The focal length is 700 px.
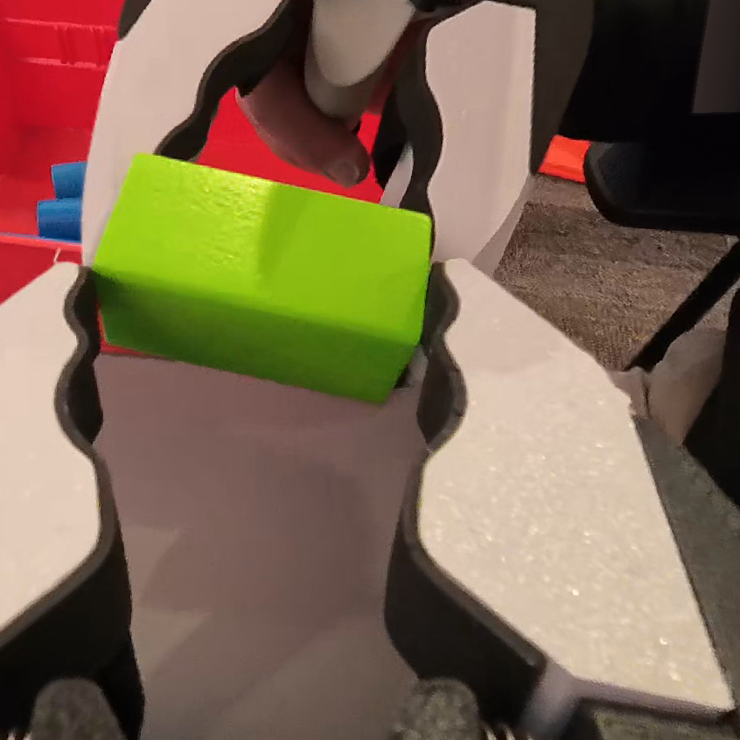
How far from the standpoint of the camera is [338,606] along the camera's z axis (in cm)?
32.4

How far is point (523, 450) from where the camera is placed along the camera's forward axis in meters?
0.088

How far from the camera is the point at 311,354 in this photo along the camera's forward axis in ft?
0.427

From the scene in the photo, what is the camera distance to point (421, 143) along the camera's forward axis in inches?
6.63

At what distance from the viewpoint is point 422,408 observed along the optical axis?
11.1cm

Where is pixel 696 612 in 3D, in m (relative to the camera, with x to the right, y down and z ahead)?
(0.029, 0.022, 0.073)

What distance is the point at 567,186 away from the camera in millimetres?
1614

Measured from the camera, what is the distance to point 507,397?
0.316 feet

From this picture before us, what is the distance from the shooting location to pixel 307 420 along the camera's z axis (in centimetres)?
37.3

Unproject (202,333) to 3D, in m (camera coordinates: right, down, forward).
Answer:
(-0.032, -0.007, 0.128)

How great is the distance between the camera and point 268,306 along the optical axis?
0.119 meters
